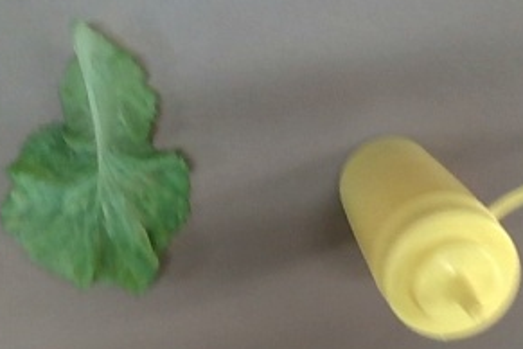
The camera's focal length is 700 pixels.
If the yellow squeeze bottle near [426, 238] and the green lettuce leaf were packed in a box in reverse order from how the photo shows them, which side would the green lettuce leaf be on, left or right?
Answer:
Right.
Which one, the green lettuce leaf or the yellow squeeze bottle near [426, 238], is not the rightmost of the two?
Answer:
The green lettuce leaf.
